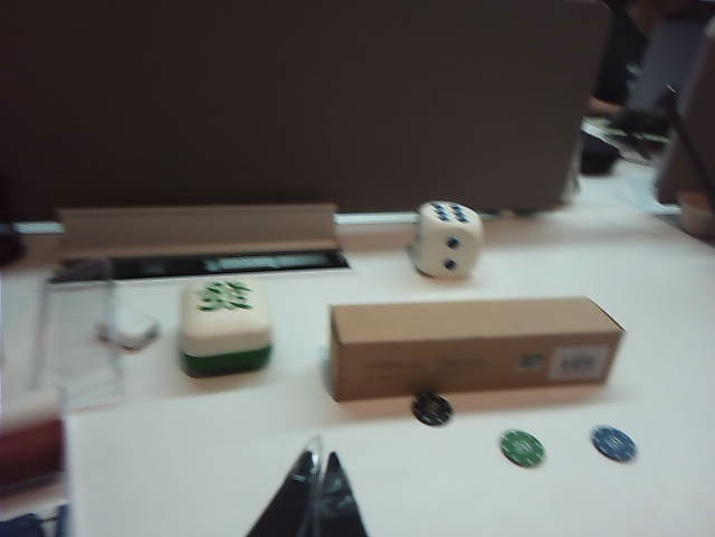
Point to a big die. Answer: (448, 237)
